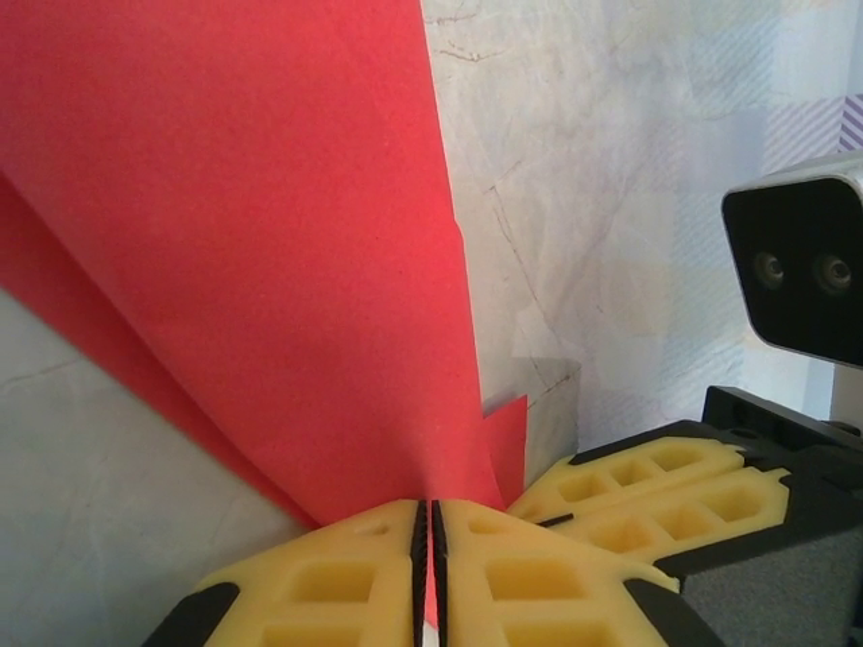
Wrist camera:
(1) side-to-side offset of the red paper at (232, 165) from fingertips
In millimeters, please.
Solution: 24 mm to the left
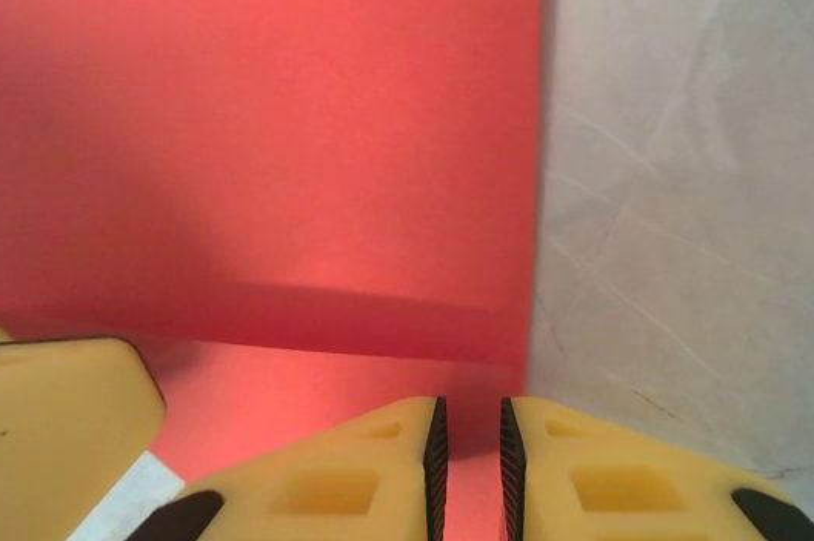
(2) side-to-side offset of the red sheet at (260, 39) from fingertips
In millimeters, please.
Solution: 32 mm to the left
